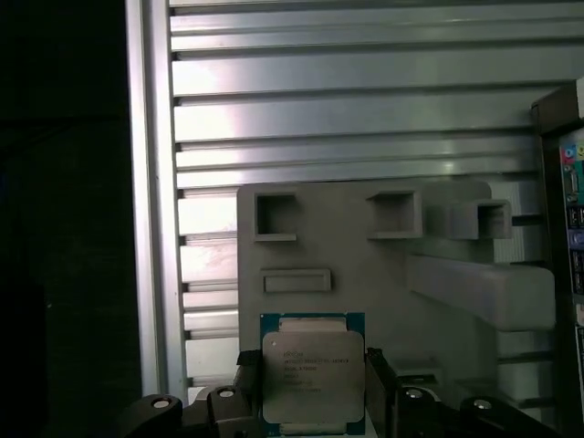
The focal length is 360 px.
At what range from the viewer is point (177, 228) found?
12.16 inches

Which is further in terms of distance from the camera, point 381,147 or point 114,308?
point 114,308

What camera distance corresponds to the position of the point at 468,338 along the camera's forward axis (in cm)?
30.6

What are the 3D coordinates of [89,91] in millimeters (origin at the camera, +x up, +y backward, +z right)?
(413, -1130, -631)

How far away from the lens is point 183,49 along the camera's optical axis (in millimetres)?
313

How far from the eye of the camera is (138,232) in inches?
12.02

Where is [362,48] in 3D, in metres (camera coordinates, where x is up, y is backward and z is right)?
(0.154, -0.318, 0.064)

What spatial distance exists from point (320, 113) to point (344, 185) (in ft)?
0.219

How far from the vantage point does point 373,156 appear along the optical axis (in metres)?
0.315

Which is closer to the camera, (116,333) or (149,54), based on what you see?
(149,54)

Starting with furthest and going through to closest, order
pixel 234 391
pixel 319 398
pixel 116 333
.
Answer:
pixel 116 333 > pixel 319 398 > pixel 234 391

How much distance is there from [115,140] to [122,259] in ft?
1.245

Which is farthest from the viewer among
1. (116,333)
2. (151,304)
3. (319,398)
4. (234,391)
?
(116,333)

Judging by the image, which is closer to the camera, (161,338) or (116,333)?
(161,338)

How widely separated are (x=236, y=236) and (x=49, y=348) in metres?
1.138

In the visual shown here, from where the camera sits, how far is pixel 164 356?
1.002ft

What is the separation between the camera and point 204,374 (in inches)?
11.98

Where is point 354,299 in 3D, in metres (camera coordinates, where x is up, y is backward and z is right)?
(-0.064, -0.303, 0.054)

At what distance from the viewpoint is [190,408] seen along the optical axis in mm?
108

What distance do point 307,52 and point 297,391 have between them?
0.277 m

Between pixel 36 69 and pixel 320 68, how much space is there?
1205 mm

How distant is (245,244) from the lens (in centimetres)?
30.3

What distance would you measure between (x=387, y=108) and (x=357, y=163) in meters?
0.056
